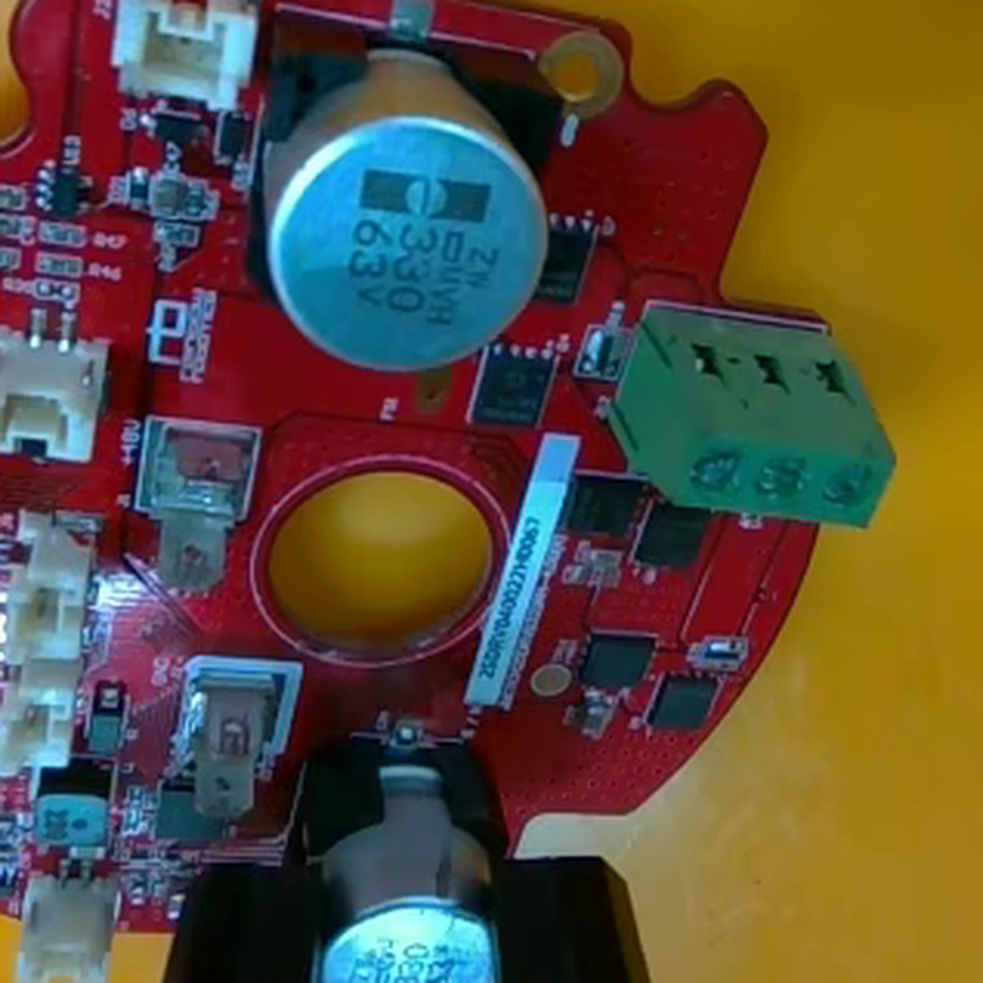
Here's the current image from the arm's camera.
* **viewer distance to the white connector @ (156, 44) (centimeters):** 7.6
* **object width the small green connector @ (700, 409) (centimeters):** 1.9
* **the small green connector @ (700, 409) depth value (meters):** 0.086
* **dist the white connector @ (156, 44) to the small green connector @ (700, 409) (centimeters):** 4.4
